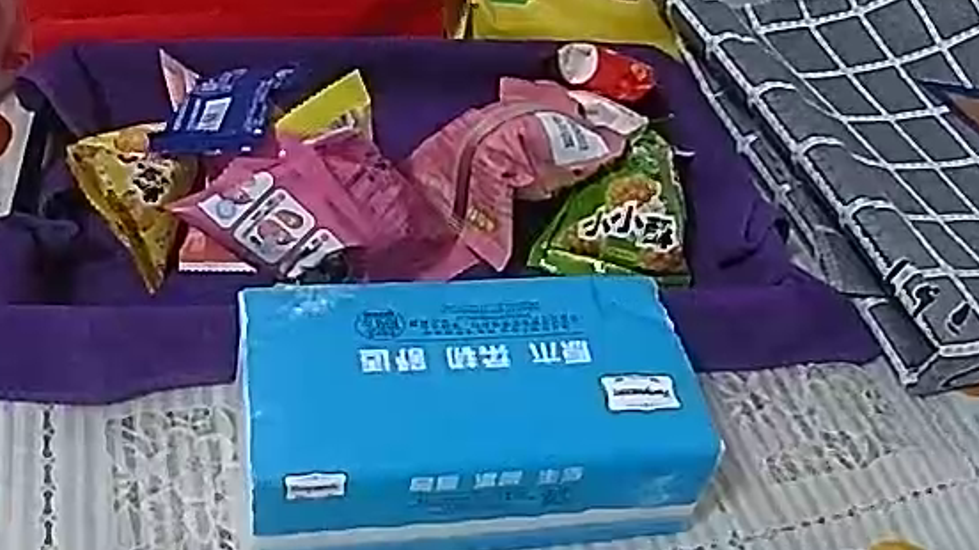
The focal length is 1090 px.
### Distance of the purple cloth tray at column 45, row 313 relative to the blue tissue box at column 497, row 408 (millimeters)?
171 millimeters

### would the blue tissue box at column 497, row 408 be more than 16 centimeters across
no

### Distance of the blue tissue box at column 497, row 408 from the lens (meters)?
0.344 meters

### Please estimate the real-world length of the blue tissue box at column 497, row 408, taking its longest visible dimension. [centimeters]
15.2 centimeters

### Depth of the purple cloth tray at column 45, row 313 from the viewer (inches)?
15.5 inches

